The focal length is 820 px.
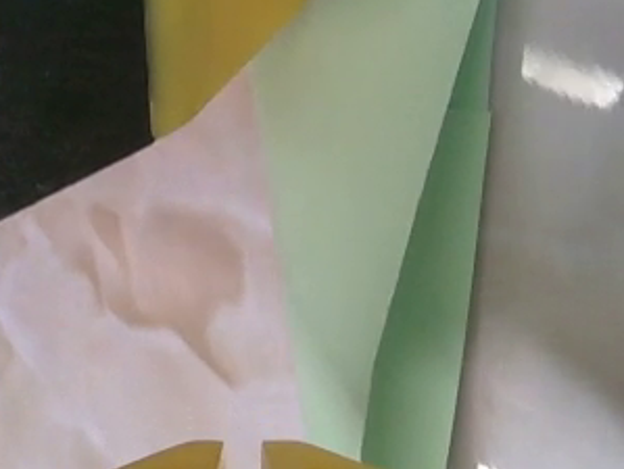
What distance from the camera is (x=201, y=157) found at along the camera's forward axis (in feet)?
0.461

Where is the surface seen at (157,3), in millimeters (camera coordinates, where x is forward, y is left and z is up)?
(83, 16, 24)

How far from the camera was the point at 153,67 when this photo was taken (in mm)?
85

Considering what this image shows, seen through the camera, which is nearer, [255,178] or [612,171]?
[612,171]

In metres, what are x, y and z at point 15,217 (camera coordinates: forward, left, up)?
(0.172, 0.064, 0.004)

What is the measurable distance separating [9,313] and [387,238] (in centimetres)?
9.7

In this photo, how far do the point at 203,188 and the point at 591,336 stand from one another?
0.067 meters

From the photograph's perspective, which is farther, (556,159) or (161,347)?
(161,347)

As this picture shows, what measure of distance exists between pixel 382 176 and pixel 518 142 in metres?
0.021

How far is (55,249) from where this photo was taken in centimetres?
16.6

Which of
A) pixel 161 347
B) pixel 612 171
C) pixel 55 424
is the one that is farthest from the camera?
pixel 55 424

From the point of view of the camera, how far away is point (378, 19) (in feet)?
0.386

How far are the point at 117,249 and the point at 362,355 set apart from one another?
0.179 feet

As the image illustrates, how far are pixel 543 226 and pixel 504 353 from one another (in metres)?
0.018

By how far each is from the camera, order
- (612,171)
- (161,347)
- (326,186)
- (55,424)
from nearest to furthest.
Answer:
(612,171) < (326,186) < (161,347) < (55,424)

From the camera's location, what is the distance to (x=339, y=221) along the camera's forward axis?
0.415 feet

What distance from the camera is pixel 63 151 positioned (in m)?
0.081

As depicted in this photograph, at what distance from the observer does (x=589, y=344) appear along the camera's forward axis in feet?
0.353

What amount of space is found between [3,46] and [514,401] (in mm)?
80

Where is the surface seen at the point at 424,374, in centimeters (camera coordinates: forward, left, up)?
(12.1, -1.6, -2.0)

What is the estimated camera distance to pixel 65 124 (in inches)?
3.14

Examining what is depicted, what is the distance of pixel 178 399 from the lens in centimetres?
15.1

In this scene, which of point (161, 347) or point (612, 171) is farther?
point (161, 347)
